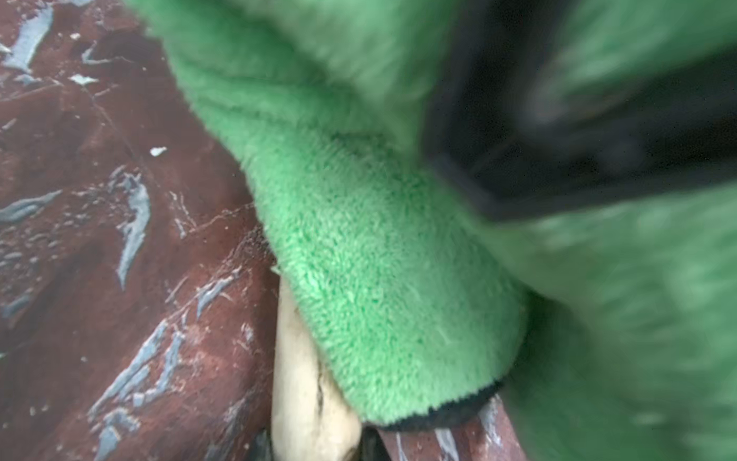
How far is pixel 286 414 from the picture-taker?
8.3 cm

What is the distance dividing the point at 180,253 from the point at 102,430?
0.050 m

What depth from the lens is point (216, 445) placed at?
9.1 cm

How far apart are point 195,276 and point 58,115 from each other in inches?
2.97

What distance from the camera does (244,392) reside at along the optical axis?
0.099m

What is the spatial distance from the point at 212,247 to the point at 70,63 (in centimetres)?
9.1

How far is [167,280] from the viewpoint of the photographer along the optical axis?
104 mm

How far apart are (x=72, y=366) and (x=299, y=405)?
0.064 meters

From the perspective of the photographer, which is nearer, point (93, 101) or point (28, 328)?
point (28, 328)

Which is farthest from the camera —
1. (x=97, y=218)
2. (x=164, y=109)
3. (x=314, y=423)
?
(x=164, y=109)

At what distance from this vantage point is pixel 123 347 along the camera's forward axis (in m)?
0.092

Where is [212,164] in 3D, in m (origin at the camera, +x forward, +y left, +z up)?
(0.127, 0.059, 0.023)

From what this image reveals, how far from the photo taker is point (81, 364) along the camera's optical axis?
86 millimetres

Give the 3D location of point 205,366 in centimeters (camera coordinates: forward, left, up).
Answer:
(9.8, 4.9, -3.8)

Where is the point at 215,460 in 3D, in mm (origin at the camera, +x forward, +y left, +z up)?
(90, 42, -59)

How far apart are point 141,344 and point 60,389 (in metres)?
0.021

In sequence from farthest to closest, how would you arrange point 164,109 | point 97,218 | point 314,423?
1. point 164,109
2. point 97,218
3. point 314,423

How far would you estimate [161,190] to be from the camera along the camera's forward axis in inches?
4.54

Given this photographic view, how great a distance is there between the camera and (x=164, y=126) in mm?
126

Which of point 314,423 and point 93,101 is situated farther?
point 93,101

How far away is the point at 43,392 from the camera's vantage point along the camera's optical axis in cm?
8.0

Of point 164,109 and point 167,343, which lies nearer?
point 167,343

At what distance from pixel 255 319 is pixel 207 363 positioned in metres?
0.019
